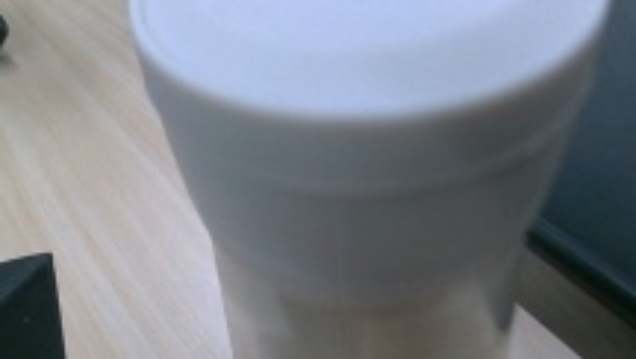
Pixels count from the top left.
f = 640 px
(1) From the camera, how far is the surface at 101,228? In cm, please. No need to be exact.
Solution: ~26 cm
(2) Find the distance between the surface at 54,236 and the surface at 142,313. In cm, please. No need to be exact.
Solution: ~6 cm
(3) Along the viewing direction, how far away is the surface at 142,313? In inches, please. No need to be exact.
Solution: ~9 in
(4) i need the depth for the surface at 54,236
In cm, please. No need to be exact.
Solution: ~25 cm
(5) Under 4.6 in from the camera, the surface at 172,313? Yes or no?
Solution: no
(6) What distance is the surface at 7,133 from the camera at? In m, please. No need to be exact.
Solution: ~0.30 m
